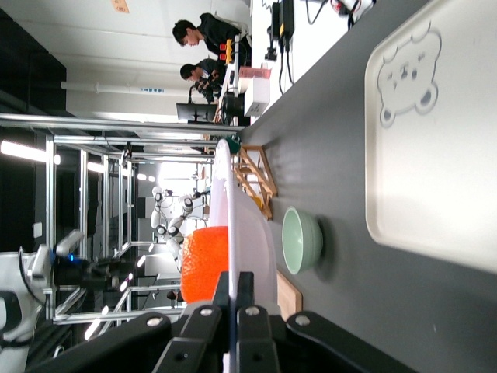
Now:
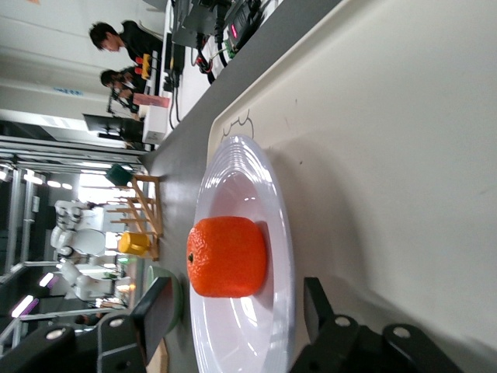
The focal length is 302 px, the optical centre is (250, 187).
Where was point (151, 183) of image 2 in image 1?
[256, 152]
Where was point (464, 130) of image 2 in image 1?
out of view
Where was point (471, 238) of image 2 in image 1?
out of view
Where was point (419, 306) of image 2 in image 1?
out of view
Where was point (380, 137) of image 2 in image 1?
out of view
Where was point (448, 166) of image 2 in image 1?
out of view
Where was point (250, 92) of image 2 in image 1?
[437, 0]
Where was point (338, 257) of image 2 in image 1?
out of view
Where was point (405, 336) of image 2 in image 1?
on the gripper
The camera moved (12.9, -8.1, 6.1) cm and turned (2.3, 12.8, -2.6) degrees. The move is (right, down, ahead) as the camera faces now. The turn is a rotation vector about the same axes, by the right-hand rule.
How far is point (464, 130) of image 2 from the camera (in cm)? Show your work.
Same point in image 1: out of view, so can't triangulate
Depth ~ 11.3 cm
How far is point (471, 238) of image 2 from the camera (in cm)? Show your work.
Same point in image 1: out of view, so can't triangulate
Depth ~ 10.7 cm
